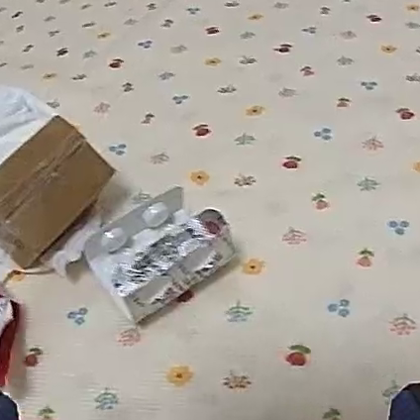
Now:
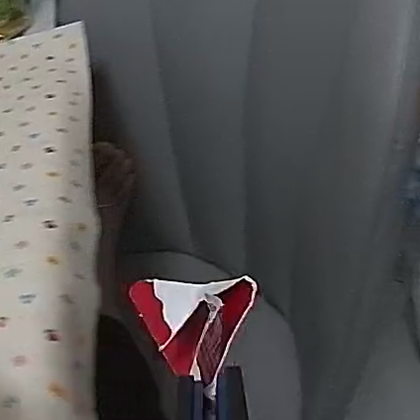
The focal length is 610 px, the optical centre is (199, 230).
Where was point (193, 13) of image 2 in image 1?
out of view
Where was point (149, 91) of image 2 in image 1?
out of view
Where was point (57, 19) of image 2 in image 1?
out of view
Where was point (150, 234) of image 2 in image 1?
out of view
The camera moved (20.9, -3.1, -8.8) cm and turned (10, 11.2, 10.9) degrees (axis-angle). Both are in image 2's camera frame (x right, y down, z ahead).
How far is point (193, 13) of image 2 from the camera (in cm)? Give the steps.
Same point in image 1: out of view, so can't triangulate
Depth by eye ≈ 59.7 cm
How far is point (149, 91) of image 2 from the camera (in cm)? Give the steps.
Same point in image 1: out of view, so can't triangulate
Depth by eye ≈ 66.6 cm
